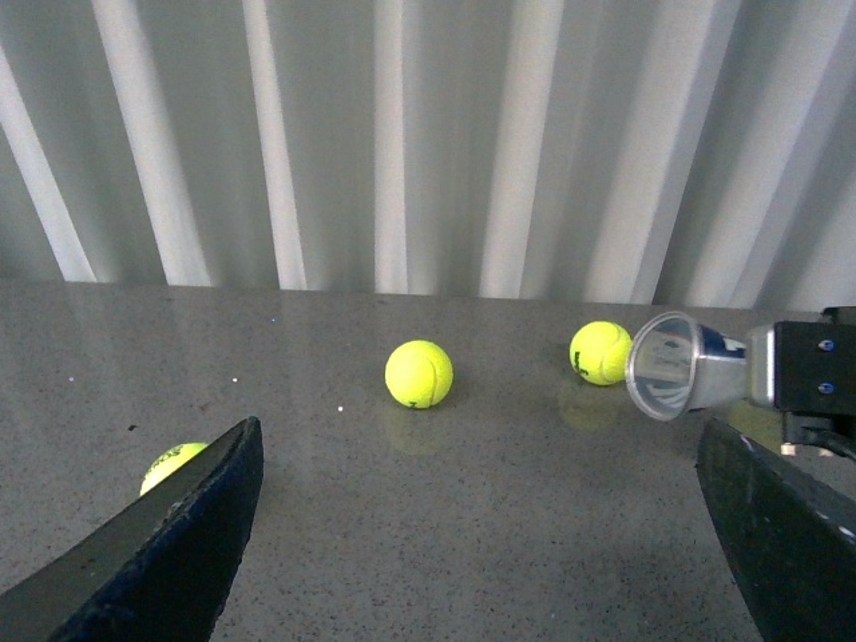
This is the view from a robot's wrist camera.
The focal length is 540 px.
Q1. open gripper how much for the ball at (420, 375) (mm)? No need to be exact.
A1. Just about 65 millimeters.

